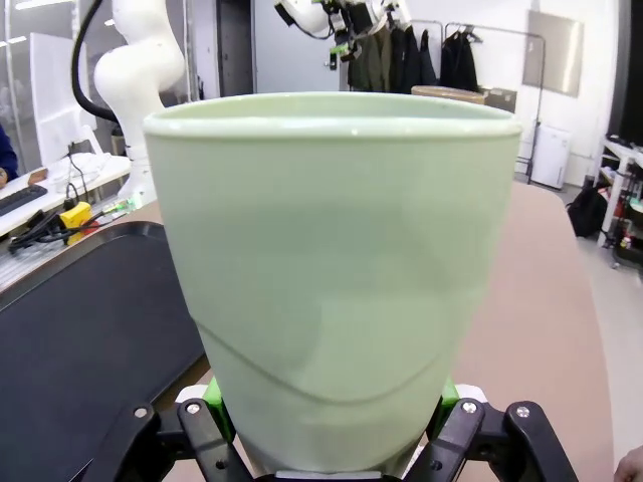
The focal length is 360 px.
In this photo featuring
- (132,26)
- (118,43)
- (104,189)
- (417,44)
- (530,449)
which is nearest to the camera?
(530,449)

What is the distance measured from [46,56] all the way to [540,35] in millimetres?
3743

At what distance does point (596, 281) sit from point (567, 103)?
2.113m

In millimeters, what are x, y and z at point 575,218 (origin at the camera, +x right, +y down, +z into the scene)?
(1858, -270, 2240)

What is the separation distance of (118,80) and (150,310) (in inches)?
18.73

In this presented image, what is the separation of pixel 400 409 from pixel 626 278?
2.501 m

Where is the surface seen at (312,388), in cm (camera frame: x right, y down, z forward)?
(-0.2, 2.6, 6.9)

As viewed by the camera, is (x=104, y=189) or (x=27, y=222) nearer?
(x=27, y=222)

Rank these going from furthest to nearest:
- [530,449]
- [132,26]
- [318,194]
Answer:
1. [132,26]
2. [530,449]
3. [318,194]

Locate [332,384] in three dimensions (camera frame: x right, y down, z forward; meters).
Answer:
(0.002, 0.025, 0.068)

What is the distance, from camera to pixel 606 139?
83.13 inches

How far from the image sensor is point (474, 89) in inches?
119.58

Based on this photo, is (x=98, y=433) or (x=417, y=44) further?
(x=417, y=44)

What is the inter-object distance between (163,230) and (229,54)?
17.046 feet

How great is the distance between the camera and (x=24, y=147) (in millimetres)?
2021

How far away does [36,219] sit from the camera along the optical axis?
715mm

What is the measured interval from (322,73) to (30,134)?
2934 millimetres

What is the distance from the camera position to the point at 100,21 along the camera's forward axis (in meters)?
2.251

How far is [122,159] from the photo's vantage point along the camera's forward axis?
107.3cm

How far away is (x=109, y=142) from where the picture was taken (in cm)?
249.8

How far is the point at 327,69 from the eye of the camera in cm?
359.6

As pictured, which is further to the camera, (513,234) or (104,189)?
(104,189)

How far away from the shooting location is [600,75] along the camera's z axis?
2485 millimetres
